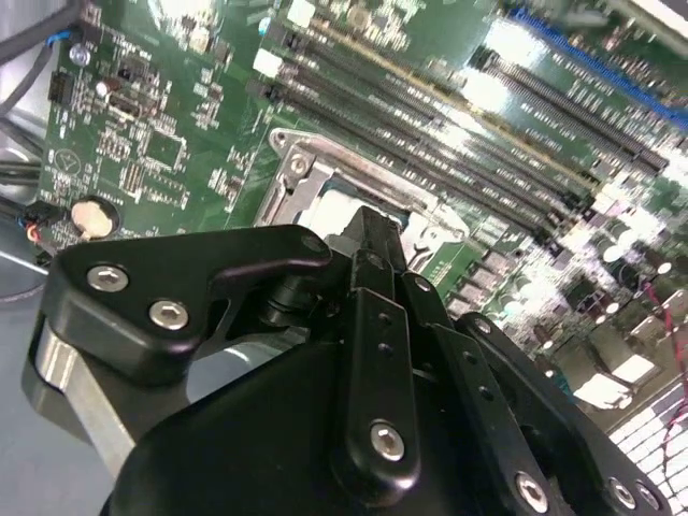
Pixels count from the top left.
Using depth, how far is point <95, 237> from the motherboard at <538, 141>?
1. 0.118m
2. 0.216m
2. 0.216m
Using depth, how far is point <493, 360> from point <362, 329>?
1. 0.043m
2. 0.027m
1. 0.043m
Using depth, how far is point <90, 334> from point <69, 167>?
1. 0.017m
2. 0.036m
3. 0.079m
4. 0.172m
4. 0.172m
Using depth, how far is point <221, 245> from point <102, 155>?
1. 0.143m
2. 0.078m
1. 0.143m
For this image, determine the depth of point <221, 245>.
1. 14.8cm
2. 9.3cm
2. 9.3cm
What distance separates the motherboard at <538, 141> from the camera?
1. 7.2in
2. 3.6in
1. 7.2in
